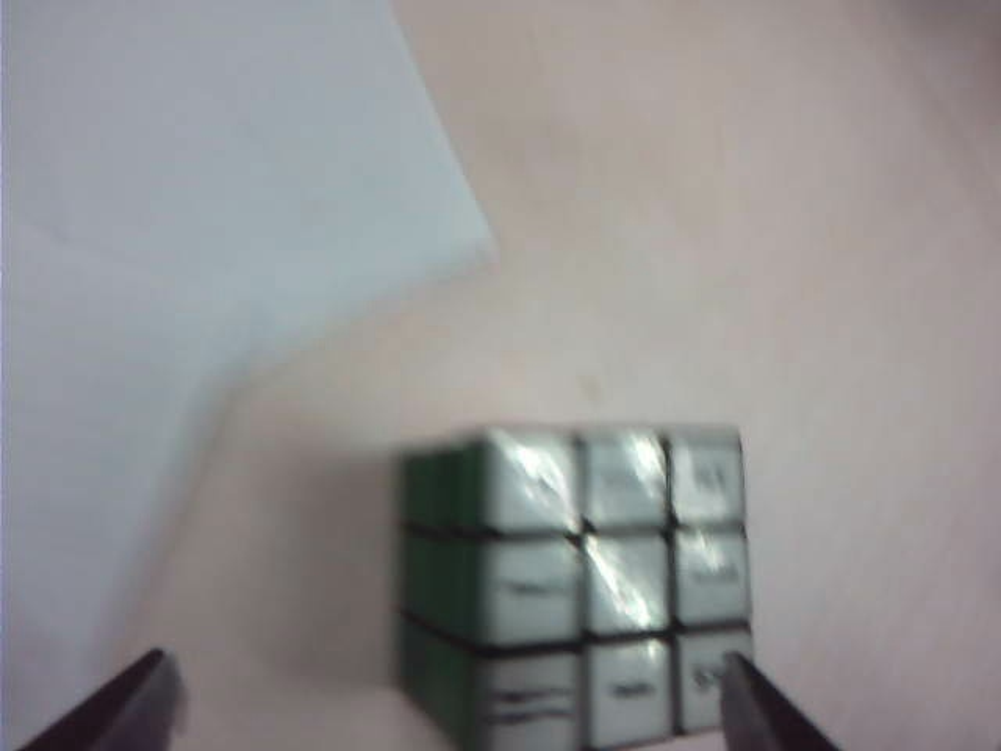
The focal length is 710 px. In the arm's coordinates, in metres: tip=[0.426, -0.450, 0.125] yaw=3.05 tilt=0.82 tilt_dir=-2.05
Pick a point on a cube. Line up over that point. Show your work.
Cube: at (574, 578)
Where the gripper would land: (344, 609)
Gap right in the image ≈ 0.029 m
Gap up in the image ≈ 0.010 m
Image right, in the arm's axes = (cos(yaw), sin(yaw)) = (cos(3.05), sin(3.05)) = (-0.996, 0.091)
Image up, in the arm's axes = (-sin(yaw), cos(yaw)) = (-0.091, -0.996)
Move = gap right × image right + gap up × image up = 0.029 × (-0.996, 0.091) + 0.010 × (-0.091, -0.996) = (-0.030, -0.007) m
New position = tip + move = (0.426, -0.450) + (-0.030, -0.007) = (0.396, -0.457) m
Length of the move = √((-0.030)² + (-0.007)²) = 0.031 m
Lined up already (within 0.02 m)? 0.031 ≥ 0.02, so no
